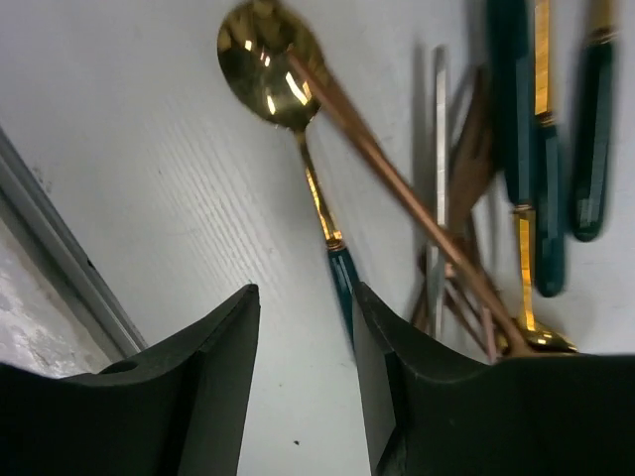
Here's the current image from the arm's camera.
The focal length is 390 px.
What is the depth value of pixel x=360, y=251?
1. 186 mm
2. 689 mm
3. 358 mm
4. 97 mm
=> 1
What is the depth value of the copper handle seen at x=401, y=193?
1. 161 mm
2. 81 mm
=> 1
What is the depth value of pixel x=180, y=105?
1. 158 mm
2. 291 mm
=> 1
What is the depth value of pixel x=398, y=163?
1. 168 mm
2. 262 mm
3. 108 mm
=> 1
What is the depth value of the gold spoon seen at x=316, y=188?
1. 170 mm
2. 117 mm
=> 1
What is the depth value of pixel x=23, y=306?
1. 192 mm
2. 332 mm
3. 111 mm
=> 1
